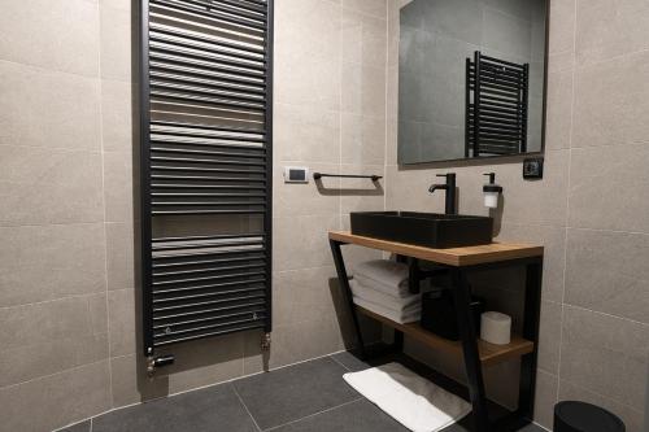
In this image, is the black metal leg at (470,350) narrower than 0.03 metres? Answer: No
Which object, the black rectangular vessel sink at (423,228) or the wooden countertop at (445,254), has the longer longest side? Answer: The wooden countertop
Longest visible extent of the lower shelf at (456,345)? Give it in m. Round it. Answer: 0.7 metres
